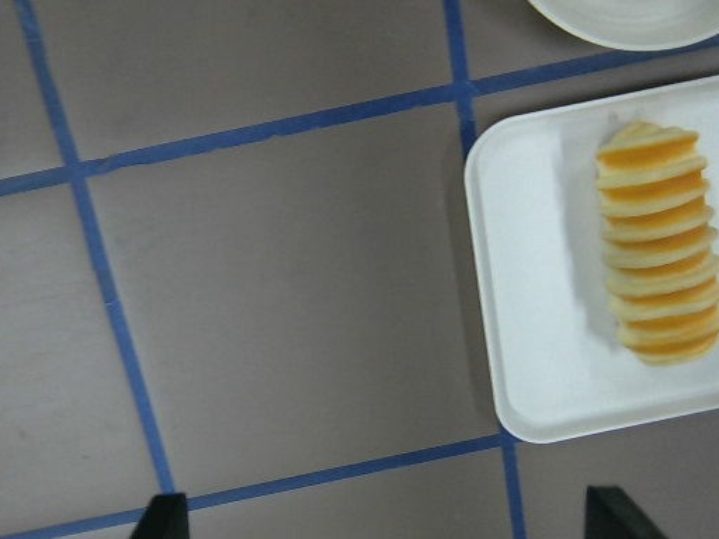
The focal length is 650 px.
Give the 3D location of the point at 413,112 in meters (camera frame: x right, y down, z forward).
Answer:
(0.033, -0.095, 0.397)

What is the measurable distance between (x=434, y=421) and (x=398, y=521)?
82 millimetres

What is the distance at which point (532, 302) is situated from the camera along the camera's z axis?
0.434 meters

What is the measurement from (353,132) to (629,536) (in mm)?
308

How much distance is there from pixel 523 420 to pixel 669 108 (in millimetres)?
223

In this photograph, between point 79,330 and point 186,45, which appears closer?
point 186,45

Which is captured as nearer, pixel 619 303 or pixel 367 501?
pixel 619 303

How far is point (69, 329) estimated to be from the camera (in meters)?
0.413

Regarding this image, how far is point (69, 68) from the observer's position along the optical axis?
0.372 m

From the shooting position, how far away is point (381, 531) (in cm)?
47.2

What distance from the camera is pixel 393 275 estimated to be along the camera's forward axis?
1.386 feet

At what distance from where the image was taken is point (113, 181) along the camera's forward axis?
0.391 m

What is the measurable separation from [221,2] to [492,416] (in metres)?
0.318

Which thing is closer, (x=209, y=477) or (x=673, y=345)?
(x=673, y=345)

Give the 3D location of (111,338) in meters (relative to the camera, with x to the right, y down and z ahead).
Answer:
(-0.160, 0.045, 0.417)

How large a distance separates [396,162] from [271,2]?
118 mm

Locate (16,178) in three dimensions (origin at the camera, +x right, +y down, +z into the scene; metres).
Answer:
(-0.207, -0.055, 0.386)

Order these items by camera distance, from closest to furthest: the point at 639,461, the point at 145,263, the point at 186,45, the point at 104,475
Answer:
the point at 186,45, the point at 145,263, the point at 104,475, the point at 639,461

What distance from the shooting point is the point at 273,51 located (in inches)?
14.97

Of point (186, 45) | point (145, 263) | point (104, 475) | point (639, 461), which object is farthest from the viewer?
point (639, 461)

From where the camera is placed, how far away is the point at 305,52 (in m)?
0.382

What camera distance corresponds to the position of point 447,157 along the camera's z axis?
406 millimetres

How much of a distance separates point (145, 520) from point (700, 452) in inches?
18.00
